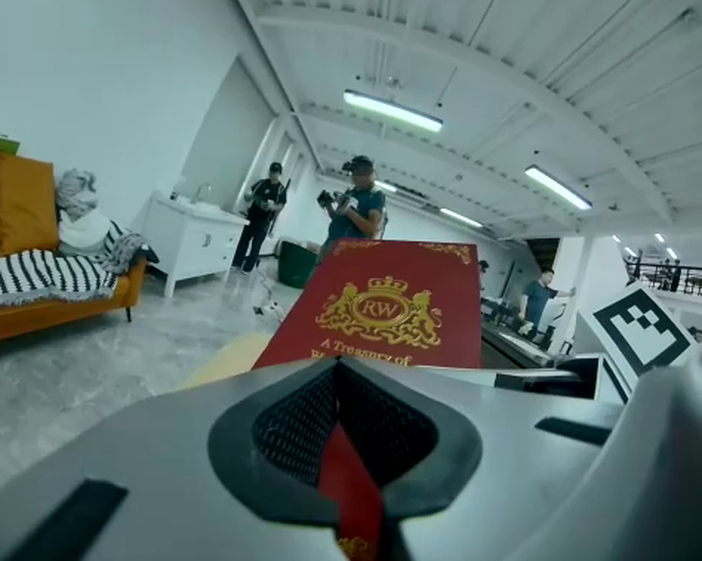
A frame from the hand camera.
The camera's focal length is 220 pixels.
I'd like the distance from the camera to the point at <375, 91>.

2115 mm

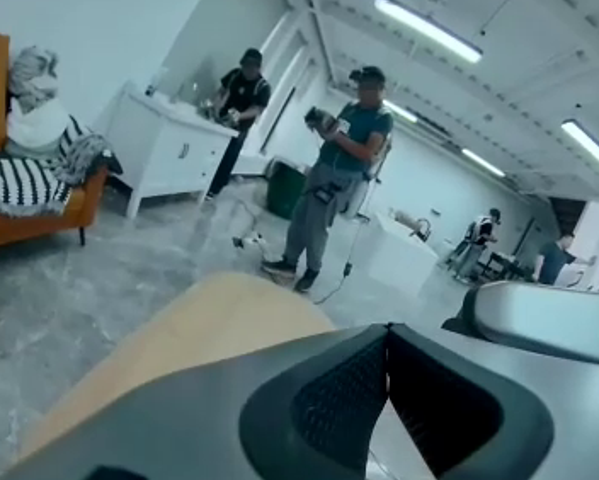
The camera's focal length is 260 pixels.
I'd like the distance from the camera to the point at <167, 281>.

1494 mm

